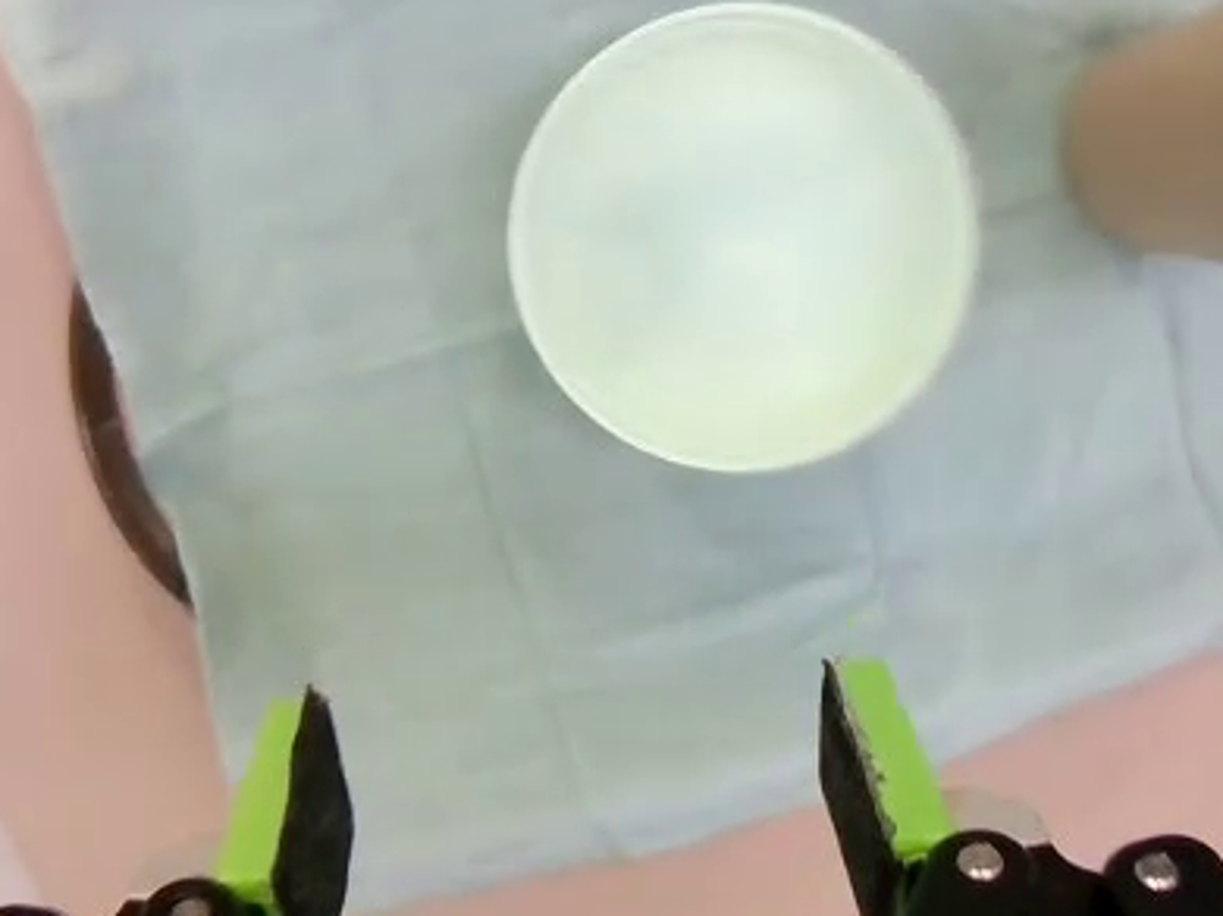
The mat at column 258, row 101 sits 30.6cm from the camera.
The width across the mint bowl works out to 11.7cm.
The mint bowl at column 744, row 236 and the mat are 14.4cm apart.
